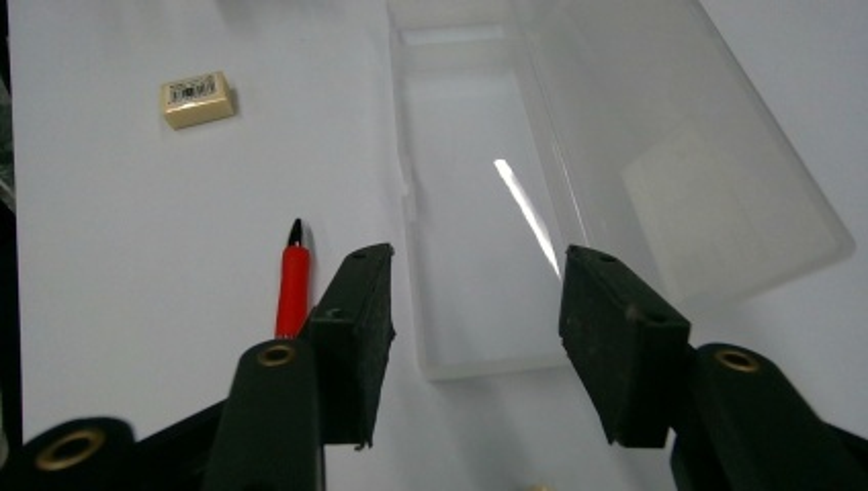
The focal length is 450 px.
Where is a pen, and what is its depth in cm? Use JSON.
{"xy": [295, 293], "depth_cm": 17.8}
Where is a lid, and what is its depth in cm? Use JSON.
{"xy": [695, 174], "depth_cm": 13.9}
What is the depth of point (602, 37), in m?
0.184
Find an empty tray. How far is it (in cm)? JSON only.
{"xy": [482, 205], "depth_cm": 20.8}
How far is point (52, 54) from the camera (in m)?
0.265
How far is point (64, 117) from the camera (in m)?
0.240
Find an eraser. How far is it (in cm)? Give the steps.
Pixel: (197, 99)
Endpoints: (159, 109), (231, 92)
Size in pixels = sqrt((231 - 159)^2 + (109 - 92)^2) = 74 px
Actual size ≈ 3.6 cm
Depth = focal length * actual size / size in pixels = 450 * 3.6 / 74 = 21.9 cm
